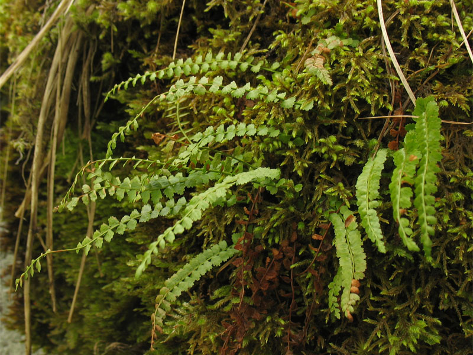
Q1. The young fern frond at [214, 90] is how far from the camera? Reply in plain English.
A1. Maybe 0.203 metres.

